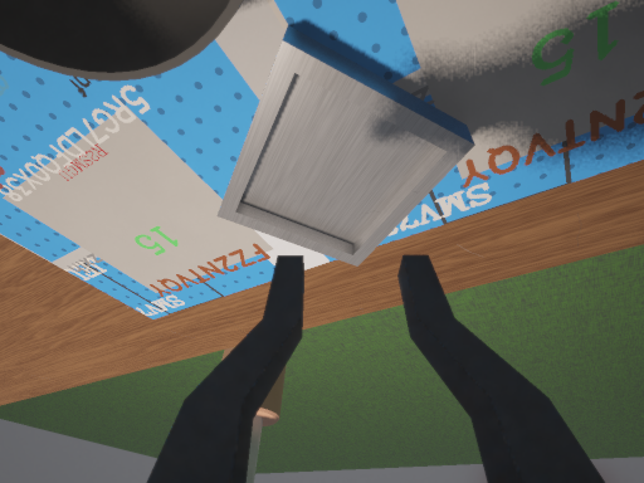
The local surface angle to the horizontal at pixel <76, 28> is 77°.
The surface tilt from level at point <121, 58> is 86°.
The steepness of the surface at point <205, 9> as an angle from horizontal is 73°.
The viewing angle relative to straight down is 48°.
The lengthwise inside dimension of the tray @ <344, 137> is 7.8 centimetres.
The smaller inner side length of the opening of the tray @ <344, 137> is 6.9 centimetres.
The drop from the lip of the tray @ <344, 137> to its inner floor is 0.8 centimetres.
